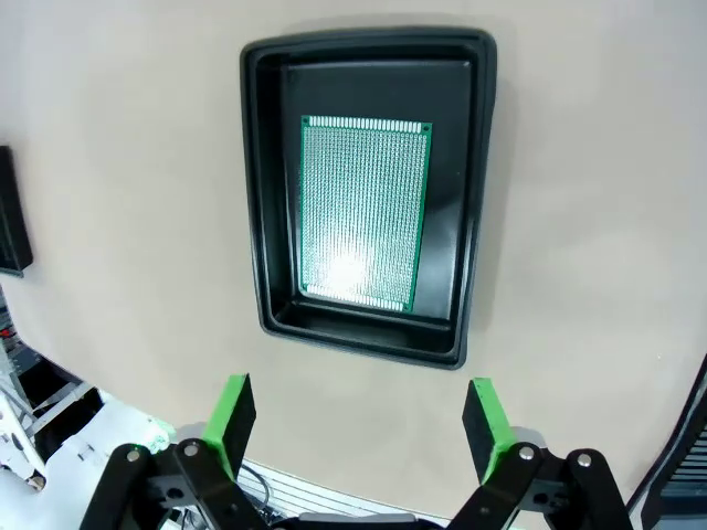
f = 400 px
Tell me by how much the spot at pixel (180,387) is farther from the camera than the spot at pixel (514,236). Roughly is fine. Answer: 0.16 m
Give the depth of the spot at pixel (587,177) relative to the camera. Roughly is fine. Answer: 0.19 m
Give me the depth of the spot at pixel (214,24). Roughly is fine. Answer: 0.22 m
How much distance separates the camera from the spot at pixel (512,284)? Roughly is fine. Answer: 0.23 m
Does the camera see the spot at pixel (337,443) from a shorter distance than the spot at pixel (388,191)? (yes/no) Answer: no
I want to know how far the spot at pixel (587,177) is from the spot at pixel (214,24). Roughly is fine. Answer: 0.26 m
What's the as-the-crow-flies distance from the spot at pixel (180,387) to the spot at pixel (337,443)? Roughly is fine. Answer: 0.18 m
